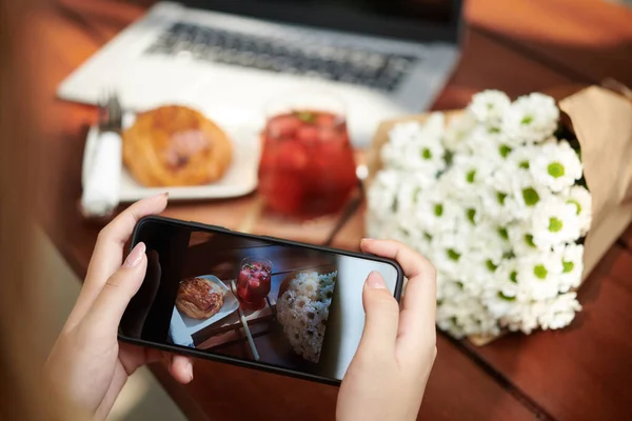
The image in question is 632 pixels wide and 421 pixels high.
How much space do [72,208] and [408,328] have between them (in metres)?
0.45

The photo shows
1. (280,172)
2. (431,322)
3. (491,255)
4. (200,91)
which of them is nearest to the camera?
(431,322)

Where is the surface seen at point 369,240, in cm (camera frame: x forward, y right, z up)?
(55, 5, -3)

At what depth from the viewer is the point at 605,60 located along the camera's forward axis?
1028 mm

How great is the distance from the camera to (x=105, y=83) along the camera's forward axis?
36.6 inches

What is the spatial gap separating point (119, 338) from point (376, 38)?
0.73 m

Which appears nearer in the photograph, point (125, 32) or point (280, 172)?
point (280, 172)

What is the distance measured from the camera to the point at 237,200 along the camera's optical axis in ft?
2.54

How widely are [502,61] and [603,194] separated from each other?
48 cm

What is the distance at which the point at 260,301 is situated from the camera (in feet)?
1.74

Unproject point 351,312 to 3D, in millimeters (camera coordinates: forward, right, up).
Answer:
(526, 29, -84)

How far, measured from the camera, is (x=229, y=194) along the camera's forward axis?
758 mm

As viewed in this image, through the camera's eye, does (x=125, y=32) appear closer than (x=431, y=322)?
No

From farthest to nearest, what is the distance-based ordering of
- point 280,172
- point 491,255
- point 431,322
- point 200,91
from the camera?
point 200,91 → point 280,172 → point 491,255 → point 431,322

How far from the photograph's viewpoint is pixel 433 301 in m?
0.52

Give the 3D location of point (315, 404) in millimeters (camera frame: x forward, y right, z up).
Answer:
(572, 0, -175)

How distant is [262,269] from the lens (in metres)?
0.53

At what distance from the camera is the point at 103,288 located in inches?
19.5

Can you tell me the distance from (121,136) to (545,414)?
562 mm

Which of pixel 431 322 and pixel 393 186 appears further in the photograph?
pixel 393 186

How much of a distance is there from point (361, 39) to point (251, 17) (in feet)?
0.65

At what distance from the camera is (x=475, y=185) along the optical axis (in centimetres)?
61

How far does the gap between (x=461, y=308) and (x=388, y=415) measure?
175 mm
